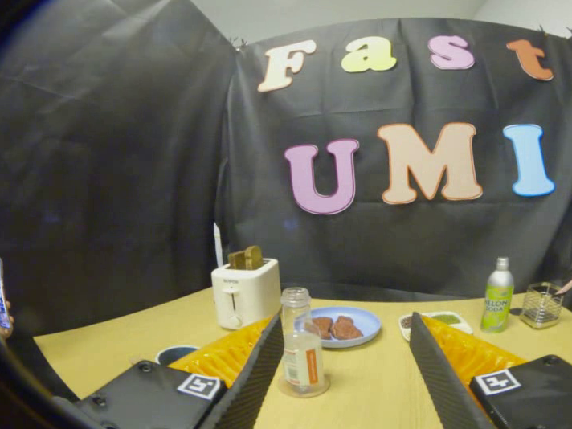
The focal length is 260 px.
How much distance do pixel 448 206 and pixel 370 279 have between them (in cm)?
41.2

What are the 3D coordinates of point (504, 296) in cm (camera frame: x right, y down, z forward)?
(41.7, 19.2, 36.5)

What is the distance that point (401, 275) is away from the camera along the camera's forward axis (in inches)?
32.90

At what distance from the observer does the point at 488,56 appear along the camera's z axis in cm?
67.1

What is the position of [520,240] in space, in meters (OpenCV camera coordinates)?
(0.741, 0.100, 0.598)

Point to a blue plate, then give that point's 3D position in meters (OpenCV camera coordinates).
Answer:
(369, 324), at (0.173, 0.285, 0.520)

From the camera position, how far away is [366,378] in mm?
342

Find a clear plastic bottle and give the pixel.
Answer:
[301,344]

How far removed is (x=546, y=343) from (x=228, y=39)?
2.134 metres

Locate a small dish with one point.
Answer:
[444, 320]

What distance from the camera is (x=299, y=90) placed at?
1.118 metres

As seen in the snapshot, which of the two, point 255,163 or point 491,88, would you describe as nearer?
point 491,88

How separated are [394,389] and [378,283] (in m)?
0.616

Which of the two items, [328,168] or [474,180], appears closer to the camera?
[474,180]

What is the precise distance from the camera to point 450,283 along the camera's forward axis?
0.739 metres

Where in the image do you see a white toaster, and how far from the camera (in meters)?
[245,292], 0.574 meters

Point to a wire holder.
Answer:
(542,305)

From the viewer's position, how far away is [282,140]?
3.695ft

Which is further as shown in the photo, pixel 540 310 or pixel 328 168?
pixel 328 168

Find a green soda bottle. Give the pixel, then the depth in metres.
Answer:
(498, 296), 0.372 metres

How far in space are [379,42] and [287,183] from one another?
2.949 ft

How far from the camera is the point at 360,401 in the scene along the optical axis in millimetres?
283

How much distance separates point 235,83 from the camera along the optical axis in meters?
1.356
